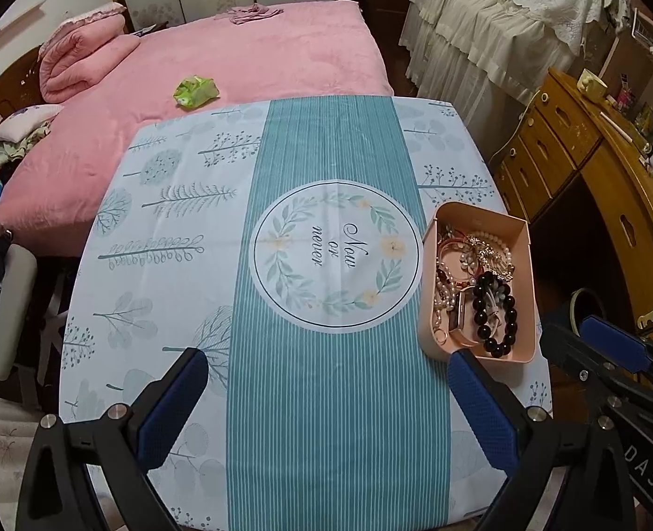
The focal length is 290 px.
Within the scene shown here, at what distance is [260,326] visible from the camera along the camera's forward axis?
29.4cm

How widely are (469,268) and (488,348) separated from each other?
0.103m

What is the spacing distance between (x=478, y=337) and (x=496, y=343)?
0.027 metres

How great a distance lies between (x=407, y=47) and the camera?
1788 millimetres

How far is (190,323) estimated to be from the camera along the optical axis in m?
0.295

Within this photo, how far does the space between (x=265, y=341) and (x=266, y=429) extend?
0.092 meters

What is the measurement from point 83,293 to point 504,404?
478 mm

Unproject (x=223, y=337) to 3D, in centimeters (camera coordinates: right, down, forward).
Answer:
(-11.0, 7.7, 28.8)

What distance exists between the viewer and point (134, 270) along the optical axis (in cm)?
32.5

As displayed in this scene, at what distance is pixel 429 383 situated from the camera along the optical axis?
0.263 metres

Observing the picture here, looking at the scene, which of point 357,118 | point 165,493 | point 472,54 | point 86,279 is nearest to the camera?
point 165,493

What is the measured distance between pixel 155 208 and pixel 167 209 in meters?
0.027

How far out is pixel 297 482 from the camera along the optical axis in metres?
0.221

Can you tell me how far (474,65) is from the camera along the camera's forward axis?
879mm

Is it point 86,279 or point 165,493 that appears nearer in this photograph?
point 165,493

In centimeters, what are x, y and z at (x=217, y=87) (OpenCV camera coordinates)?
(-34.0, -56.2, 73.5)

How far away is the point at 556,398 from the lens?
63.0cm

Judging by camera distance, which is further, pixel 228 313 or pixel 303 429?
pixel 228 313

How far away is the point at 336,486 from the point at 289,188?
0.359m

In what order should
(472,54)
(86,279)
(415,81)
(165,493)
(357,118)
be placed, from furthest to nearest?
(415,81) > (472,54) > (357,118) > (86,279) > (165,493)

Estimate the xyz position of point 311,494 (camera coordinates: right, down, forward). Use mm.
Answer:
(-14, 223, 215)

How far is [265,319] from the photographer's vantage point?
0.296m

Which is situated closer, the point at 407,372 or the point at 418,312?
the point at 407,372
